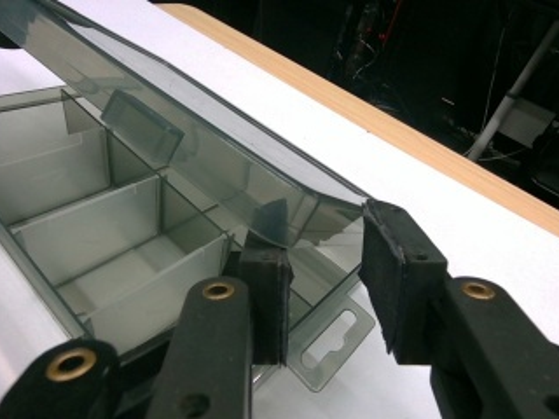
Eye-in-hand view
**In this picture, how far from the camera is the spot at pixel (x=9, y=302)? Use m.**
0.165

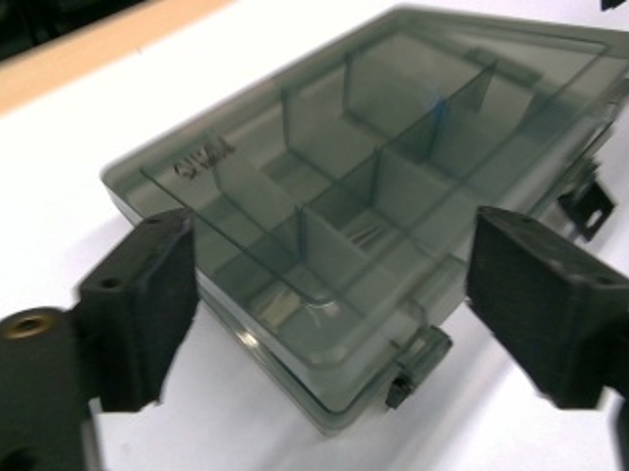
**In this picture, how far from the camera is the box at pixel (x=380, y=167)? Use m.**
0.193

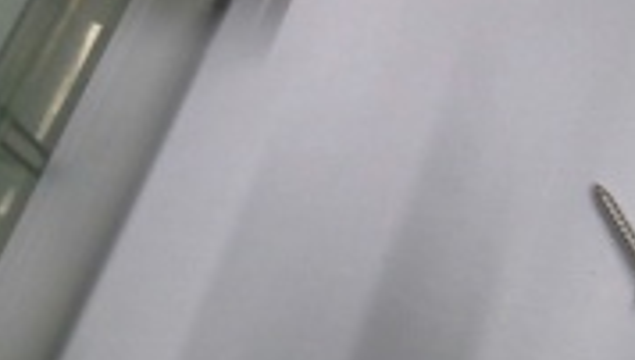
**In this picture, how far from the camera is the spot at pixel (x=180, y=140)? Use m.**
0.159

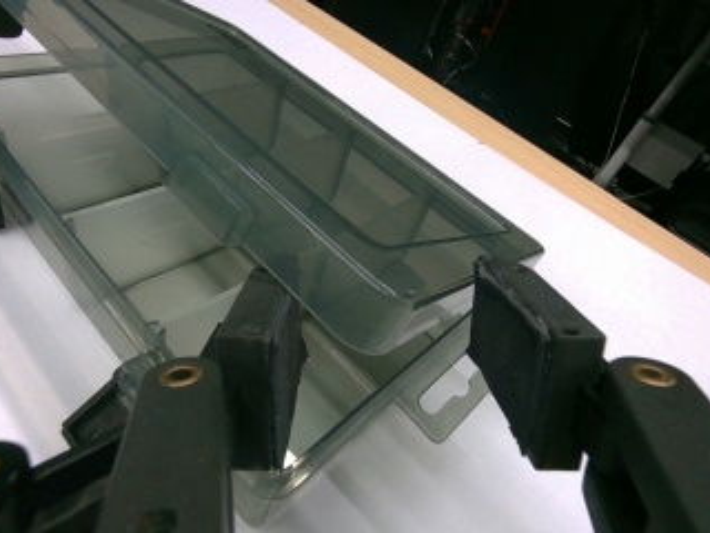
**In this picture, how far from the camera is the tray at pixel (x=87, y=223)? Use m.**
0.145

